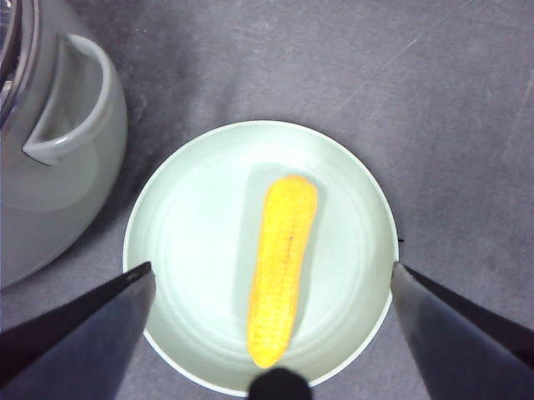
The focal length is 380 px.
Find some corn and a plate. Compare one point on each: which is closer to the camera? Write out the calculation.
Corn: pixel (283, 267), depth ≈ 25.6 cm
Plate: pixel (193, 209), depth ≈ 30.4 cm
Compare the depths: 25.6 < 30.4
Answer: corn
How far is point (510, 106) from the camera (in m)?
0.323
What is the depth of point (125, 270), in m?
0.273
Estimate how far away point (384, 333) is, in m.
0.282
